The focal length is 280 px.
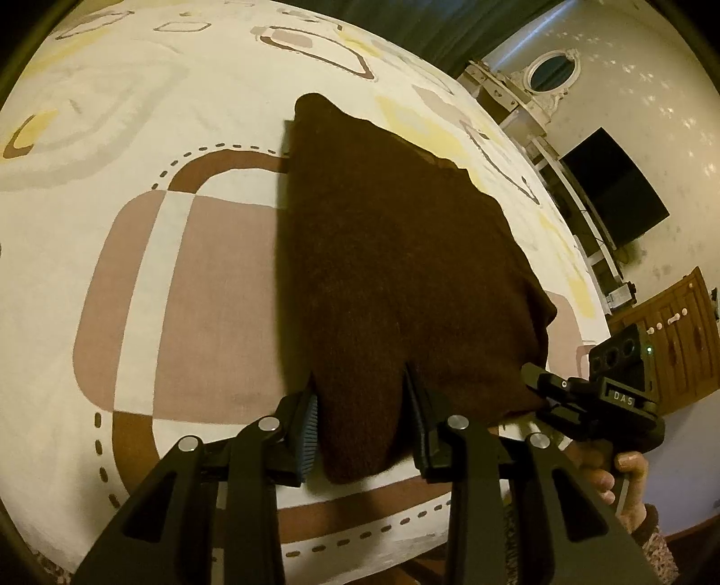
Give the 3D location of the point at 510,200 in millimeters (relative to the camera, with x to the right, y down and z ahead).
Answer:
(262, -182, 414)

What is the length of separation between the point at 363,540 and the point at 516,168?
82.3cm

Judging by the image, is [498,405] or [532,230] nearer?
[498,405]

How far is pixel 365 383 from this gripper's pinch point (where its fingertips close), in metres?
0.026

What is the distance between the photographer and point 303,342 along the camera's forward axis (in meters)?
0.128

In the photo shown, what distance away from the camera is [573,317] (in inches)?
14.50

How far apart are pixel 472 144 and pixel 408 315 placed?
506 millimetres

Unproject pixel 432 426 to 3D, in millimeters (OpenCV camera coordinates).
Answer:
(22, 39, 79)

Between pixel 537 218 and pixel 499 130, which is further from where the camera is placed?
pixel 499 130

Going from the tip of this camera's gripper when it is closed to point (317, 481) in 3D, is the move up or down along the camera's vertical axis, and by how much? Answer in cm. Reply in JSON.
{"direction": "down", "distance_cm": 4.4}

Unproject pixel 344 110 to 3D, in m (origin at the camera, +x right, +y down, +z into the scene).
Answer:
(-0.021, -0.220, 0.259)

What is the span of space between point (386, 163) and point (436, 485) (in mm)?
219

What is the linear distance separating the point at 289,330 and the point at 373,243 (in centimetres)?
6.1

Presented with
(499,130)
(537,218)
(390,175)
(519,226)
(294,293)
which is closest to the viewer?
(294,293)

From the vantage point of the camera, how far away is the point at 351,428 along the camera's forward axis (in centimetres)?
9.9

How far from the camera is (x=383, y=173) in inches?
7.07

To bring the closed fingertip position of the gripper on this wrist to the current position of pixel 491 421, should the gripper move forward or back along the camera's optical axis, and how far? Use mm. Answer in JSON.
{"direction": "forward", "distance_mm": 27}

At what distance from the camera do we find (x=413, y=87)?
0.488 meters

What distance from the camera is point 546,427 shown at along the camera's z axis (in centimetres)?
20.3

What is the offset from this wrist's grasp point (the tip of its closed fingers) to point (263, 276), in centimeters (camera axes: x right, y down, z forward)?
(-4.9, -4.8, 0.1)

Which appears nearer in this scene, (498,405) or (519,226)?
(498,405)

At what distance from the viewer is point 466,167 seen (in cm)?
36.7

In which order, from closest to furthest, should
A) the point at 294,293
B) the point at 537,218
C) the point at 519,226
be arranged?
1. the point at 294,293
2. the point at 519,226
3. the point at 537,218

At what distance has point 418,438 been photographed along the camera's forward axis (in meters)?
0.079

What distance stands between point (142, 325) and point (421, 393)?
4.71 inches

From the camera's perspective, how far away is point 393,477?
0.119 meters

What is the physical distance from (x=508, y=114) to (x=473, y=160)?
207.0 cm
